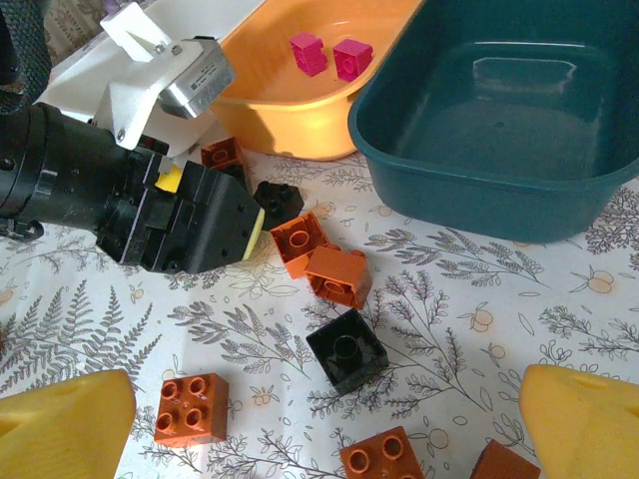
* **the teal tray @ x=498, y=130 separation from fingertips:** 27.2 cm
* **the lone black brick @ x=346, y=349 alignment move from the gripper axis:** 1.2 cm right; 6.6 cm down
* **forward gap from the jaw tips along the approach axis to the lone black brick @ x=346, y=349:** 9.0 cm
